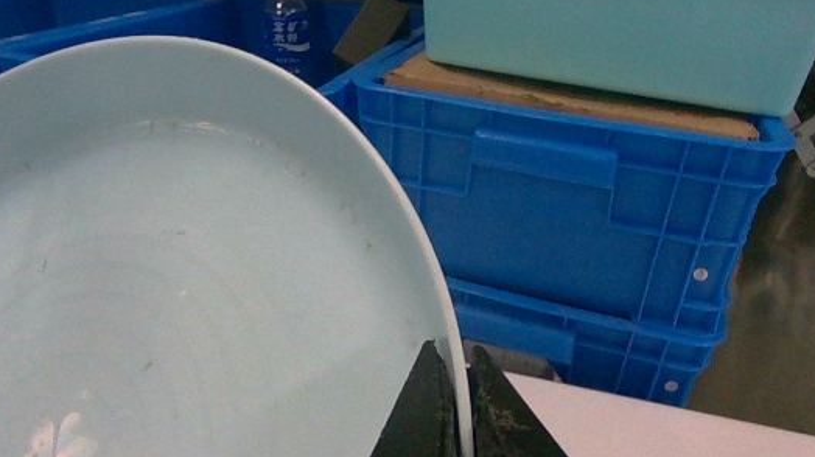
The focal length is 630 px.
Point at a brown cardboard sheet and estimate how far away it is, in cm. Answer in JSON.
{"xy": [571, 94], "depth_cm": 52.6}
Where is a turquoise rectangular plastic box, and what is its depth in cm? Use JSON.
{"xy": [633, 10], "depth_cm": 46.9}
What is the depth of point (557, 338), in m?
0.51
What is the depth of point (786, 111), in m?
0.46
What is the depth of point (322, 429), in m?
0.11
